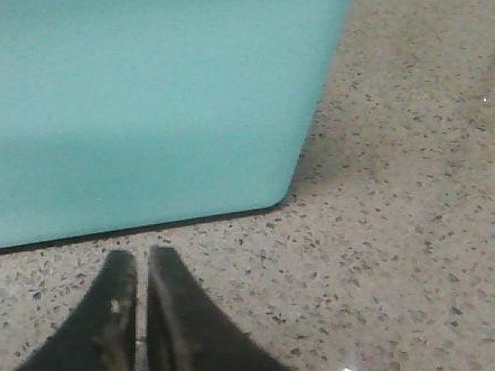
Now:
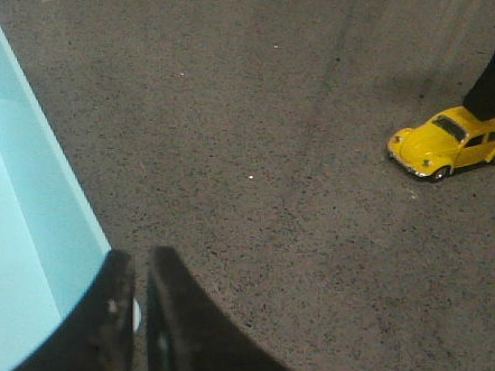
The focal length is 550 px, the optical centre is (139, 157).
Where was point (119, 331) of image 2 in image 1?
on the gripper
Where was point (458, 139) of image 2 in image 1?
out of view
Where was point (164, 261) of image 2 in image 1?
on the gripper
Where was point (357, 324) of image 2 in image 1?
out of view
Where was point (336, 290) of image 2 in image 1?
out of view
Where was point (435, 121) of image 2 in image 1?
out of view
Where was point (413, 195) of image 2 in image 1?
out of view
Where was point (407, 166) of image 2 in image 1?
out of view
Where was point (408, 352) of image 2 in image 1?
out of view
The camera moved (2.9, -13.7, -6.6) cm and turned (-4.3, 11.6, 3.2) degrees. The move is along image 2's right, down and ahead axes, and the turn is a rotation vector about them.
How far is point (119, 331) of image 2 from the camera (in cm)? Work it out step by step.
In image 1: it moves with the camera, so can't triangulate
Depth ≈ 7.9 cm
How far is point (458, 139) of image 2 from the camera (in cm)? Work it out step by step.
In image 1: out of view, so can't triangulate
Depth ≈ 44.2 cm
